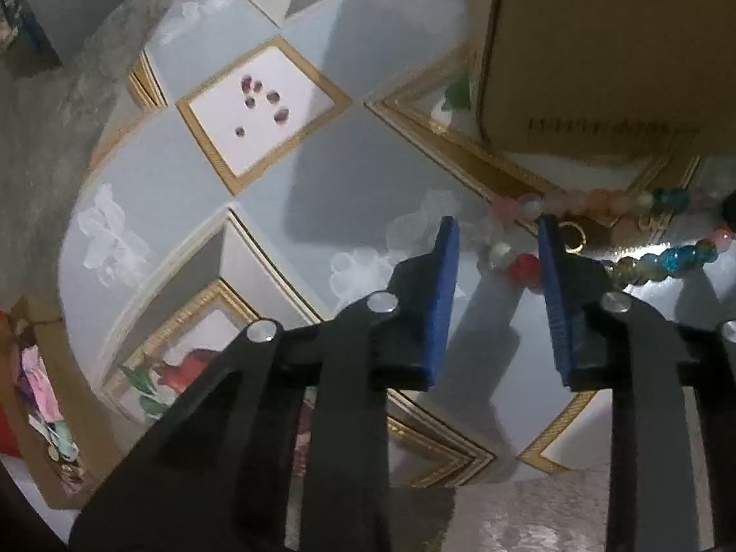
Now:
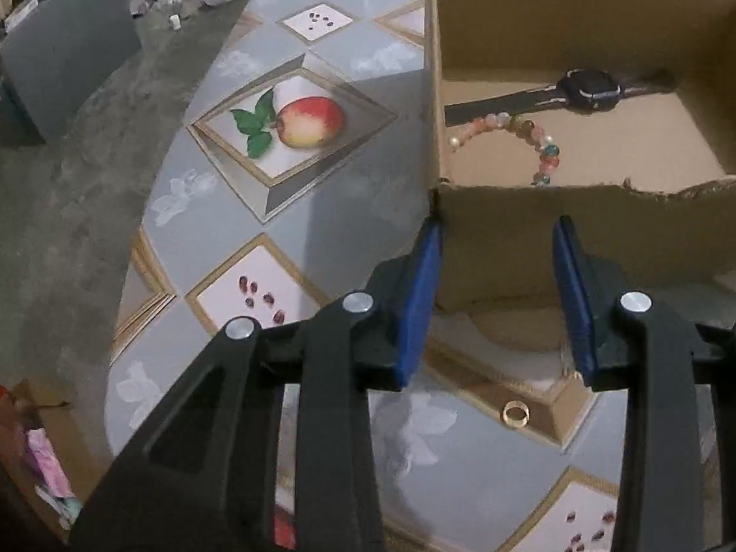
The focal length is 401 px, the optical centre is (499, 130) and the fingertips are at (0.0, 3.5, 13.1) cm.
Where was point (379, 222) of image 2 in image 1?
[412, 24]
